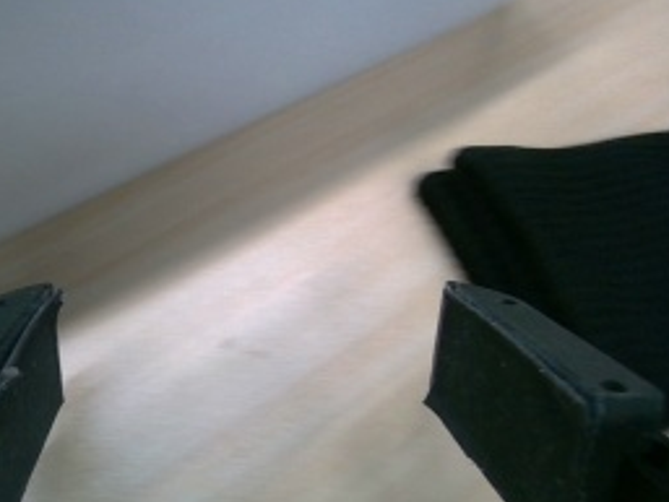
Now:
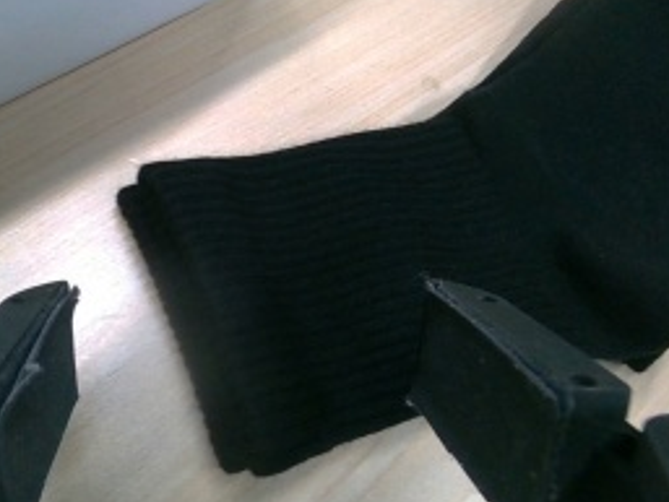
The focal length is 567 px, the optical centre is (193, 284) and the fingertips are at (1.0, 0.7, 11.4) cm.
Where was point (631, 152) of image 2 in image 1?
out of view
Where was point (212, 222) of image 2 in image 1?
[539, 202]
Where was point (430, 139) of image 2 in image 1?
out of view
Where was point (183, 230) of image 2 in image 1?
[514, 206]
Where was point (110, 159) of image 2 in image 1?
[396, 154]
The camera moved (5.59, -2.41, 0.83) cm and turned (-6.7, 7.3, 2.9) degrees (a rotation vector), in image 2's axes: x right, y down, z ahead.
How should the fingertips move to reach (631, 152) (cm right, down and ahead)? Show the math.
In image 1: out of view, so can't triangulate
Depth ~ 17.4 cm
Right of the camera ~ 13.6 cm
Down from the camera ~ -4.1 cm
Offset = (right, down, depth) - fingertips = (13.6, -4.1, 17.4) - (1.0, 0.7, 11.4) = (12.6, -4.8, 6.0) cm
Between the fingers? no
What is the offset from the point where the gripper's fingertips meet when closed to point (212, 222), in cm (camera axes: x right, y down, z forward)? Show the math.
In image 1: (539, 202)
Lens distortion: small
Without the rotation = (539, 202) rotated by (6.7, -7.3, -2.9) degrees = (448, 125)
Parallax in x = 448 - 212 = 236 px
Pixels from centre = 448 - 193 = 255 px
Depth = (focal length * move right - pixels from centre * move ahead) / parallax = (567 * 5.59 - 255 * 0.83) / 236 = (3169.53 - 211.65) / 236 = 2957.88 / 236 = 12.5 cm
Right of the camera = (x - centre x) * depth / focal length = (212 - 193) * 12.5 / 567 = 0.4 cm
Down from the camera = (y - centre y) * depth / focal length = (222 - 284) * 12.5 / 567 = -1.4 cm
Offset = (right, down, depth) - fingertips = (0.4, -1.4, 12.5) - (1.0, 0.7, 11.4) = (-0.6, -2.1, 1.1) cm
Between the fingers? no
